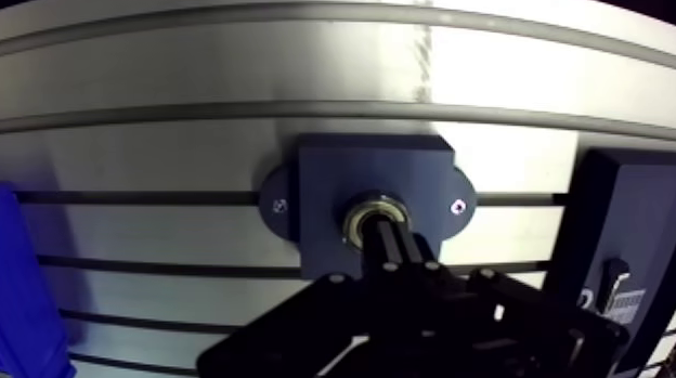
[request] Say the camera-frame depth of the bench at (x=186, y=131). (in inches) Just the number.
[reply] 8.2
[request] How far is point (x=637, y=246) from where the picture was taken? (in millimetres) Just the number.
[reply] 248
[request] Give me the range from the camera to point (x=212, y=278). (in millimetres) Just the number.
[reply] 247
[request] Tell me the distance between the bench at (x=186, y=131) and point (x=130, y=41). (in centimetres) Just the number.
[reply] 5.8
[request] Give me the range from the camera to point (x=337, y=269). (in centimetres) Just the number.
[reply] 21.7
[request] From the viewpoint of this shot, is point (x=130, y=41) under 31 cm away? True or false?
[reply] True.
